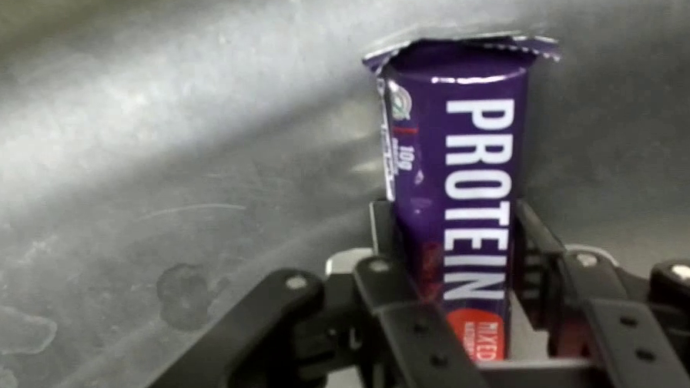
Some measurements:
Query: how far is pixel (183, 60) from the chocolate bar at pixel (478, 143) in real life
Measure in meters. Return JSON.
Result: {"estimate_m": 0.086}
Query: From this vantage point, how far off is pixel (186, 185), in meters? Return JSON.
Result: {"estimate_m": 0.173}
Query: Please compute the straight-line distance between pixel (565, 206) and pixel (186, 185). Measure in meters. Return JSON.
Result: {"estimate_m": 0.116}
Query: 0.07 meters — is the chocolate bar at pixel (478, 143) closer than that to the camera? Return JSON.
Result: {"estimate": false}
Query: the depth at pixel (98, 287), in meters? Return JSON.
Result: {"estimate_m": 0.186}
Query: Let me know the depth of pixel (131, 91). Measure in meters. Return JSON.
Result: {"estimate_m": 0.164}
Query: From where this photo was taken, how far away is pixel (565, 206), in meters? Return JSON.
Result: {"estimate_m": 0.170}
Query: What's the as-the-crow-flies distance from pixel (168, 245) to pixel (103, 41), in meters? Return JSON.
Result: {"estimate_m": 0.065}
